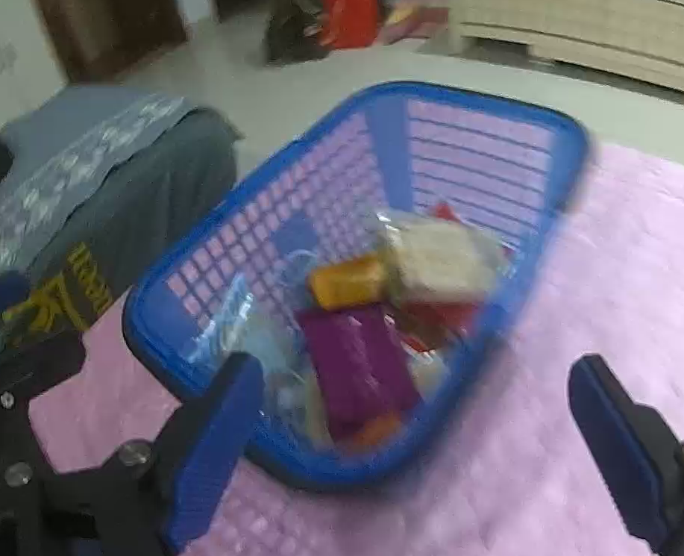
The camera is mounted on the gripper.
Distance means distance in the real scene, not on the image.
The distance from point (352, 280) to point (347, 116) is 119 mm.
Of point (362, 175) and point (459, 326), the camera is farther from point (362, 175).
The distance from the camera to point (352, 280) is 279 mm.
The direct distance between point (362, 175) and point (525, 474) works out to 240 mm.
